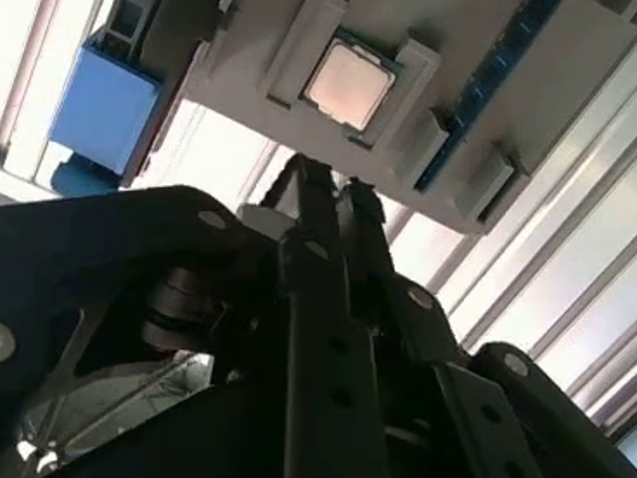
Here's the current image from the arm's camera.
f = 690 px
Question: From where the camera stands, is point column 598, row 229 or point column 274, row 390 closer?
Answer: point column 274, row 390

Question: Point column 521, row 283 — depth?
Answer: 39.0 cm

Question: Estimate the distance between the camera and point column 528, row 167.
Answer: 34.6 cm

Question: Give me the direct distance from point column 475, row 321 to point column 274, row 390.
Answer: 32.8 cm

Question: How far off is point column 238, row 390 from whoever took this picture?
Answer: 8.7 cm

Question: Not the pixel distance, the real one: how far is point column 238, row 390 from point column 521, row 283?
Answer: 32.7 cm

